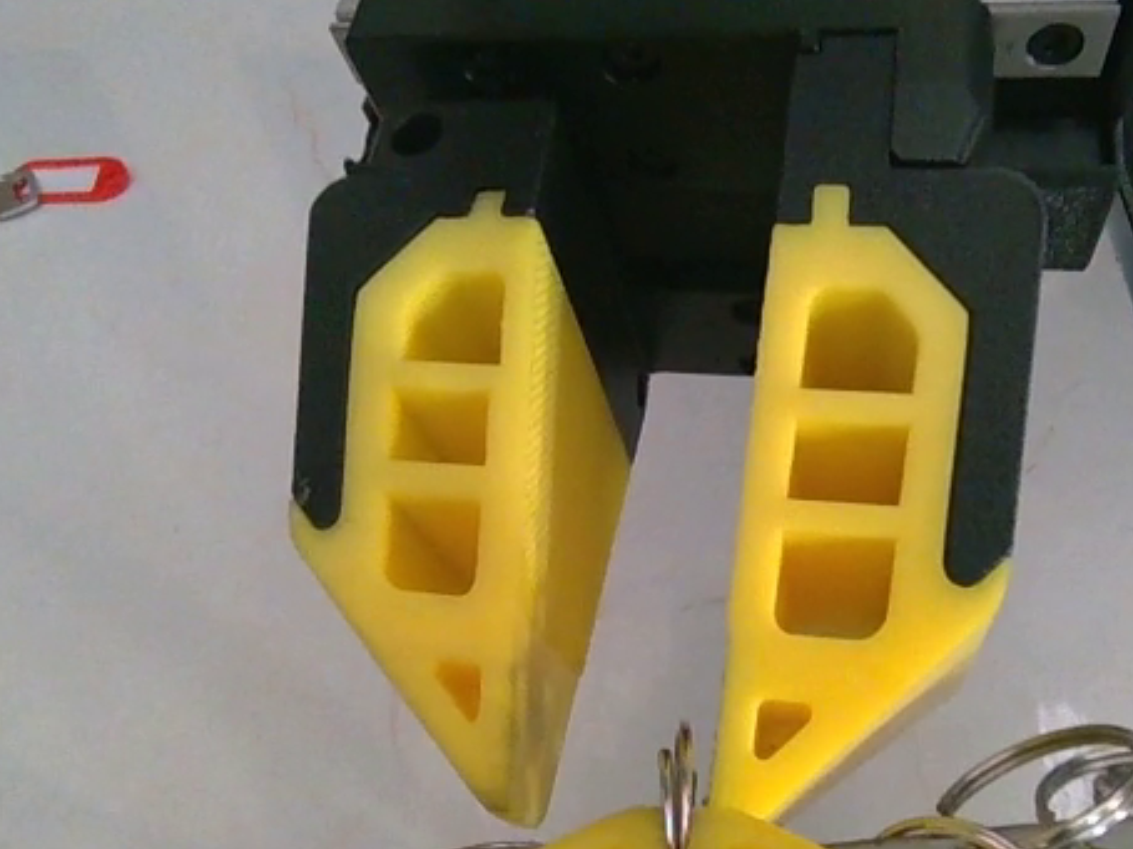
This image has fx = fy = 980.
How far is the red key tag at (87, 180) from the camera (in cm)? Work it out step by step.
True span ≈ 3.7 cm
Endpoints: (38, 180), (130, 180)
Span in pixels = 130 - 38 = 92 px
Depth = focal length × true span / span in pixels = 980 × 3.7 / 92 = 39.4 cm
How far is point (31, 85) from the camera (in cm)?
43.4
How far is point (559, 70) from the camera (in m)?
0.109
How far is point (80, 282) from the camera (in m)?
0.352
